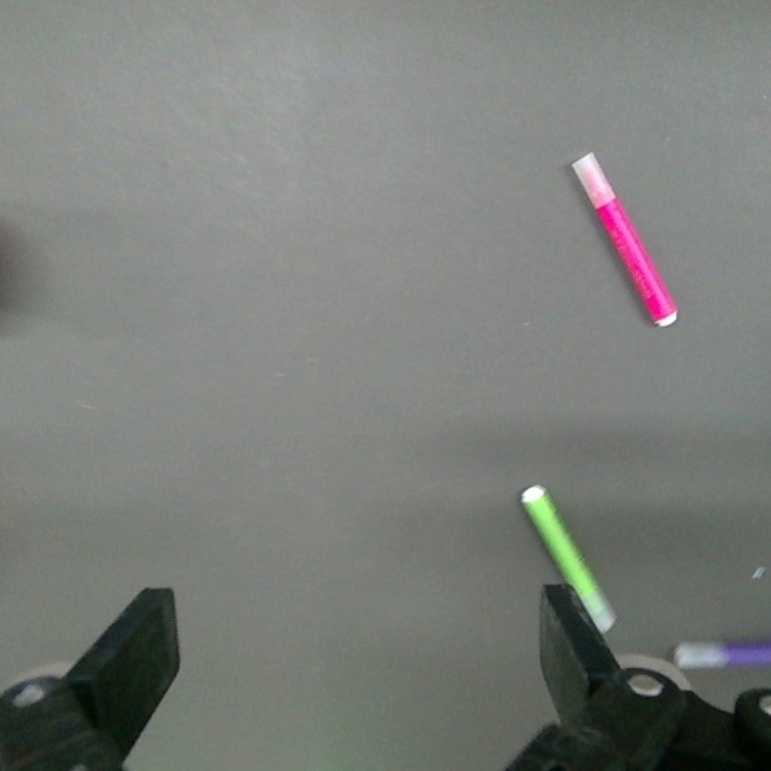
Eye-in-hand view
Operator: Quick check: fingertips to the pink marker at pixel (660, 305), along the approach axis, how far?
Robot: 28.9 cm
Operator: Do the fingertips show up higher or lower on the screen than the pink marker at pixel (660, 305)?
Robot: lower
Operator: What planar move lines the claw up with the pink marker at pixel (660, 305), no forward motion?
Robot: right: 19.6 cm, up: 9.9 cm
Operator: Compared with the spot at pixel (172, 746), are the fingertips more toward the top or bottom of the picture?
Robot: top
